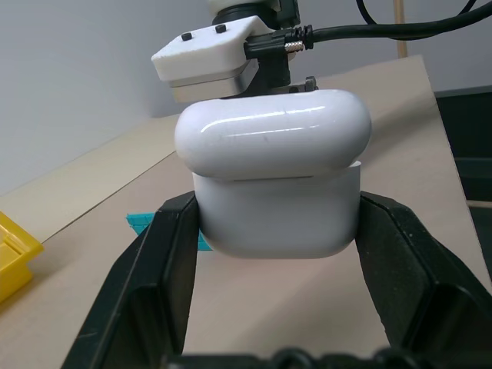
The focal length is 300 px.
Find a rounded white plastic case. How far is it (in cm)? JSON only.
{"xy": [270, 159], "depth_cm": 7.2}
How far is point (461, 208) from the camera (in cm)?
16.3
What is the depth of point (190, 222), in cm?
8.4
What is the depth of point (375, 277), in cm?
8.0
